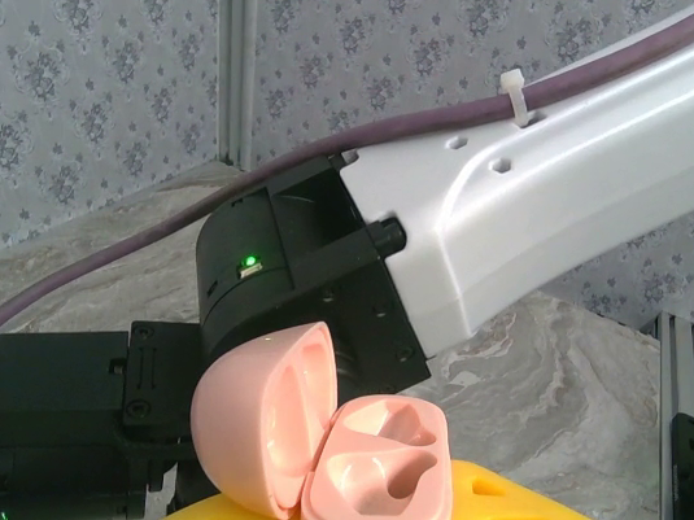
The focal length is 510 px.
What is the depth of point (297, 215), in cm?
16.4
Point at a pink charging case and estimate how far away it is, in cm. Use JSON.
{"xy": [365, 467], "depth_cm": 7.7}
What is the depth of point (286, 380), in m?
0.07
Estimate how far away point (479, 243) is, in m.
0.15
